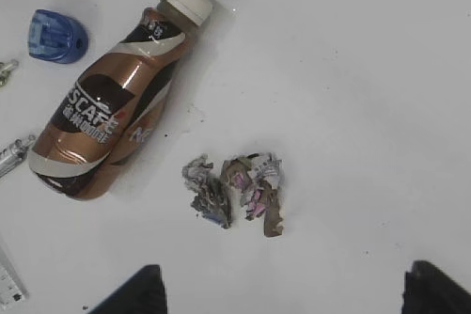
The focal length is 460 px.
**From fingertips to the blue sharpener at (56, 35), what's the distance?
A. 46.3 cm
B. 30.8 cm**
B

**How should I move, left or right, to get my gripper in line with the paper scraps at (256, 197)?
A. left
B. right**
A

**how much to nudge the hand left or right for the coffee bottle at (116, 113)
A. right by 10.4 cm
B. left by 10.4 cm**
B

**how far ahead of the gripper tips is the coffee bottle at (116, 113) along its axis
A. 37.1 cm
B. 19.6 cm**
B

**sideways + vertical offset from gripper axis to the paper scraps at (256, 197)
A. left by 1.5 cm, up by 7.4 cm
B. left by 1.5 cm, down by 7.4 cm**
B

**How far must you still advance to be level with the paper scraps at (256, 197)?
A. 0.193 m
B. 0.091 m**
A

